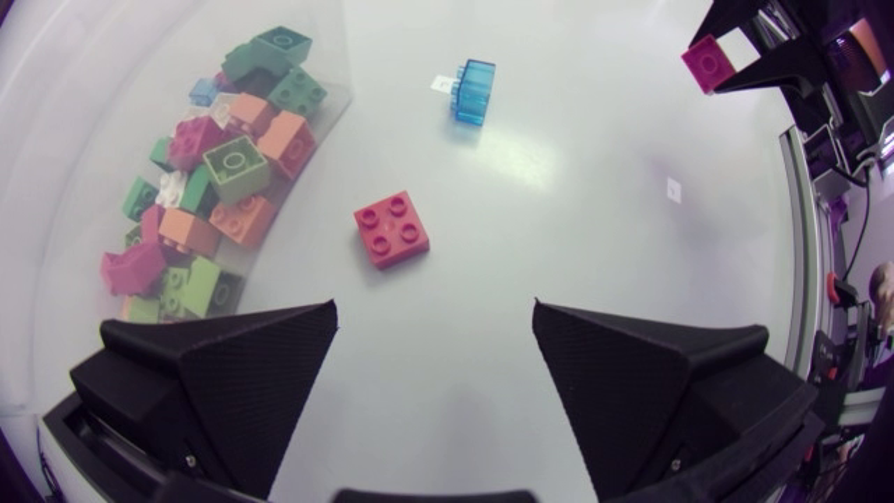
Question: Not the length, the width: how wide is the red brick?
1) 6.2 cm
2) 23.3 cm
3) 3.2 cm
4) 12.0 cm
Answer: 3

